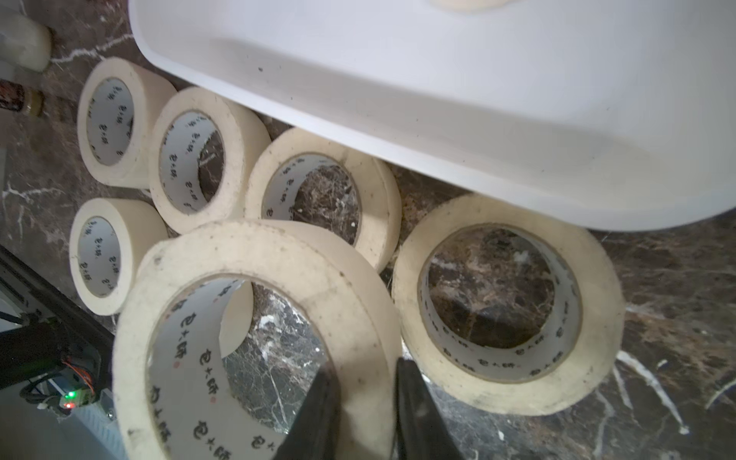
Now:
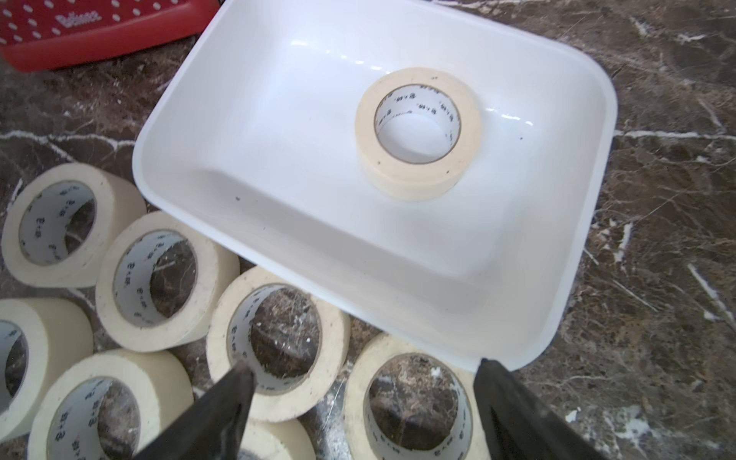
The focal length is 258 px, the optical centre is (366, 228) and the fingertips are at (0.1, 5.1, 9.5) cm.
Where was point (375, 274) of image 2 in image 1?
[434, 133]
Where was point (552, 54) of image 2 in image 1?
out of view
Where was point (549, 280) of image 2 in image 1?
out of view
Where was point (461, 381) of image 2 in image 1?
[565, 258]
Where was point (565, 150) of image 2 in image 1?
out of view
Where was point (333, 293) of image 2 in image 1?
[372, 138]
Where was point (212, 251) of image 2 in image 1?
[235, 126]
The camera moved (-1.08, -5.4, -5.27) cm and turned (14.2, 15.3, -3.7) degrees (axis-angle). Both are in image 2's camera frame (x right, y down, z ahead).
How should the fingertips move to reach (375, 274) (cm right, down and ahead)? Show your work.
In image 1: (434, 133)
Lens distortion: small, but non-square pixels can throw off triangulation
Estimated depth ≈ 24.7 cm
Right of the camera ≈ 0.9 cm
Down from the camera ≈ 4.1 cm
Offset = (right, down, depth) − fingertips = (0.9, 4.1, 24.7) − (0.1, 5.1, 9.5) = (0.8, -1.0, 15.2) cm
Between the fingers? no
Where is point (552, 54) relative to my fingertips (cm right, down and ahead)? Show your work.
In image 1: out of view, so can't triangulate
Estimated depth ≈ 21.0 cm
Right of the camera ≈ 15.2 cm
Down from the camera ≈ -13.2 cm
Offset = (right, down, depth) − fingertips = (15.2, -13.2, 21.0) − (0.1, 5.1, 9.5) = (15.1, -18.3, 11.5) cm
Between the fingers? no
